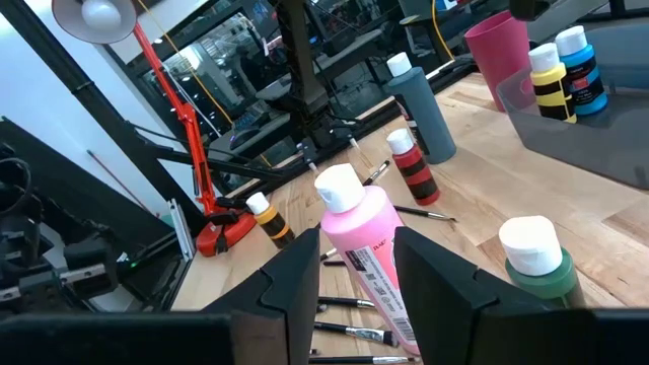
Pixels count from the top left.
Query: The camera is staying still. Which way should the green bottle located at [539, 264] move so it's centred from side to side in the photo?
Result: Left.
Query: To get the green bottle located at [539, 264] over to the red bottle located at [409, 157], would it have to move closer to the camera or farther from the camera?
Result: Farther.
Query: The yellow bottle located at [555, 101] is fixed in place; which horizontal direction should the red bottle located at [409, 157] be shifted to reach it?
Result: Right.
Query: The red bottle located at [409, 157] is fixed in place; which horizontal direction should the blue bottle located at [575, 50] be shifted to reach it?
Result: Left.
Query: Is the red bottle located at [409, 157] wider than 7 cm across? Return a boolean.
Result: False
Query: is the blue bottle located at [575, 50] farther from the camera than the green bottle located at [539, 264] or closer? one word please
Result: Farther.
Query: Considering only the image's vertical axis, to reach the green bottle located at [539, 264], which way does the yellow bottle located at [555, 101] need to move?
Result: Down.
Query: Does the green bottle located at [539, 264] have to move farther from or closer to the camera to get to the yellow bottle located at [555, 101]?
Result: Farther.
